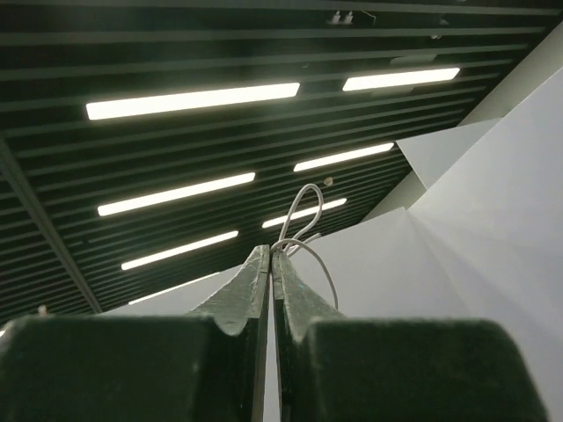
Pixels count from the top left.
Query: Say the depth of point [48, 180]. (in m) Round it.
Result: around 2.0 m
Query: Say the depth of point [53, 112]. (in m) Round it.
Result: around 1.7 m
Query: Say the depth of point [23, 101]. (in m) Round it.
Result: around 1.6 m
